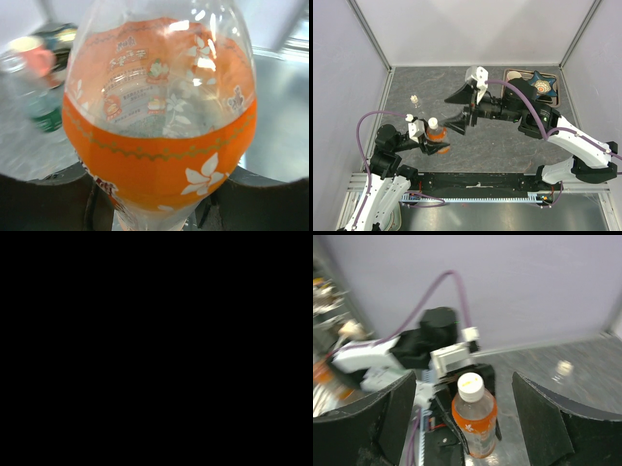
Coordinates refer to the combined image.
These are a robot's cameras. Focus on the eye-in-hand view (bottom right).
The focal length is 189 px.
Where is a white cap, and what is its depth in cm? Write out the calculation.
Pixel: (471, 385)
Opposite edges: (469, 373), (472, 402)
Size in pixels = √((472 − 469)² + (402 − 373)²) = 29 px
Physical size ≈ 3.4 cm
Depth = focal length × physical size / size in pixels = 189 × 3.4 / 29 = 22.2 cm
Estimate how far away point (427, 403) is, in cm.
51.9
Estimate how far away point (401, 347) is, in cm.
38.0
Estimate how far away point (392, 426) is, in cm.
10.1
